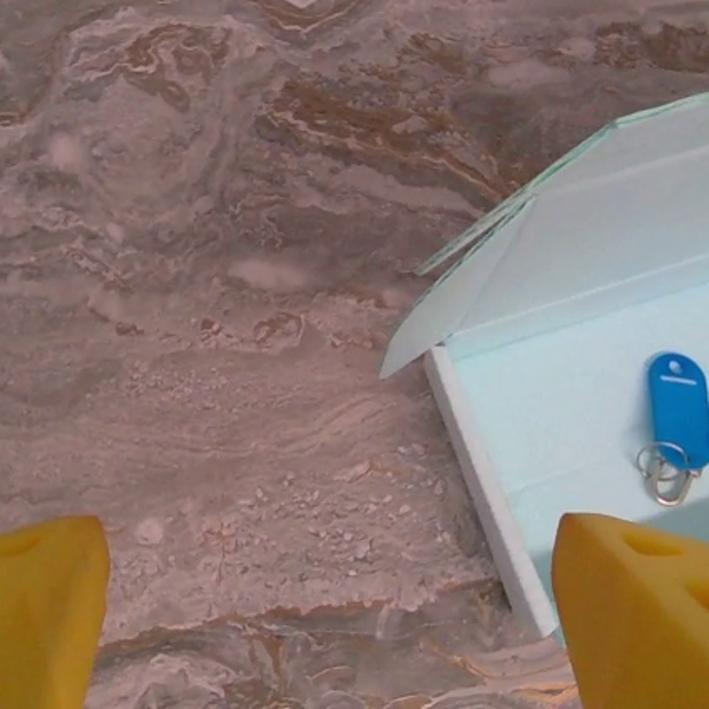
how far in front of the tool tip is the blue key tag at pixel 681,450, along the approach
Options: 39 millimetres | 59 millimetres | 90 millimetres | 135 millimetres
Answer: 135 millimetres
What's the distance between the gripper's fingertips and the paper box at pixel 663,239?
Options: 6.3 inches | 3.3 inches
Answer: 6.3 inches
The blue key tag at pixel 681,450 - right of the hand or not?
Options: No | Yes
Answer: Yes
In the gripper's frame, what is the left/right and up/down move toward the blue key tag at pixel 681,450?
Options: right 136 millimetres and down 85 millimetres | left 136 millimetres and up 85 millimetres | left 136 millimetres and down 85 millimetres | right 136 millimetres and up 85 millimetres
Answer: right 136 millimetres and down 85 millimetres
